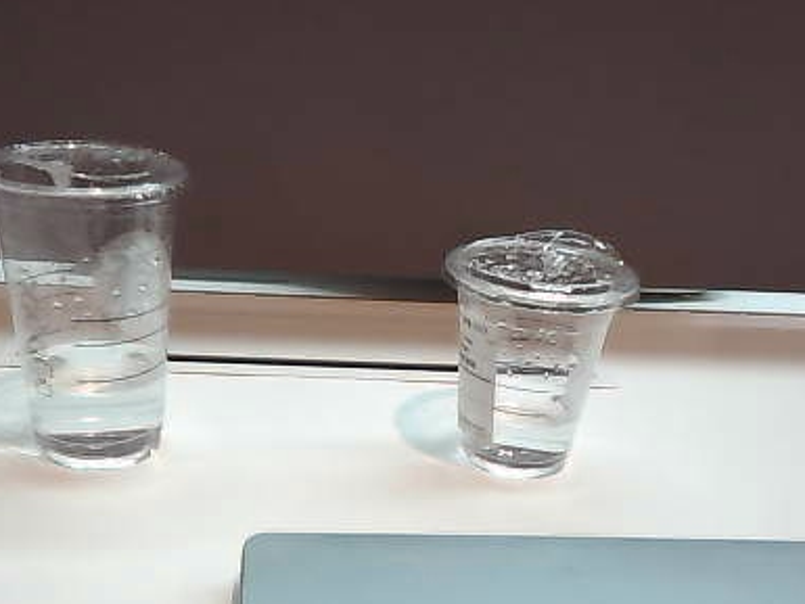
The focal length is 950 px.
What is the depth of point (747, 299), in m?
0.778
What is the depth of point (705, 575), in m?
0.395
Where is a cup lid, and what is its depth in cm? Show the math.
Pixel: (565, 270)
Edges: (444, 270), (632, 270)
Size in pixels = 632 − 444 = 188 px
True size ≈ 9.5 cm
Depth = focal length × true size / size in pixels = 950 × 9.5 / 188 = 48.0 cm
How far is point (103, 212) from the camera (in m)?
0.415
